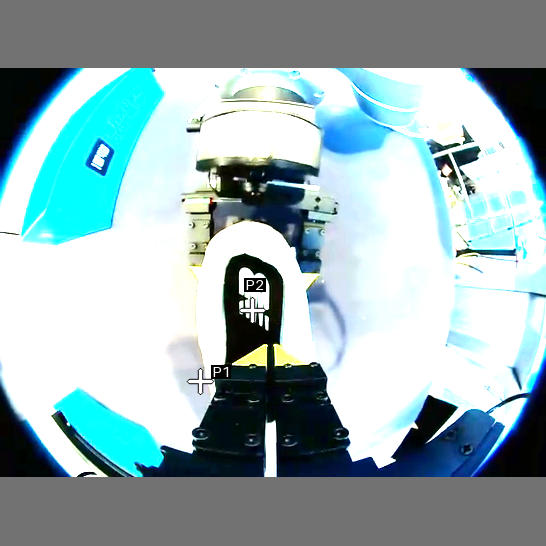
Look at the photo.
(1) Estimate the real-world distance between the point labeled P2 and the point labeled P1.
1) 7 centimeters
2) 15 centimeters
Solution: 2)
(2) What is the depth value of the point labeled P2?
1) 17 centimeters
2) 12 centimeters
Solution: 1)
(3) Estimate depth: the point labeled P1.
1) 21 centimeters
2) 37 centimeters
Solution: 1)
